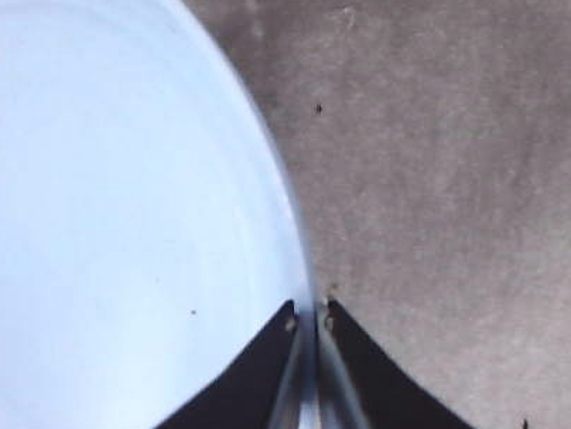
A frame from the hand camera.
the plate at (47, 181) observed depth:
18.8 centimeters
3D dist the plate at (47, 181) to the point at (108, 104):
3.5 centimeters
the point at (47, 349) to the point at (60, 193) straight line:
4.9 centimeters
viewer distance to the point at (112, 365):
18.8 centimeters
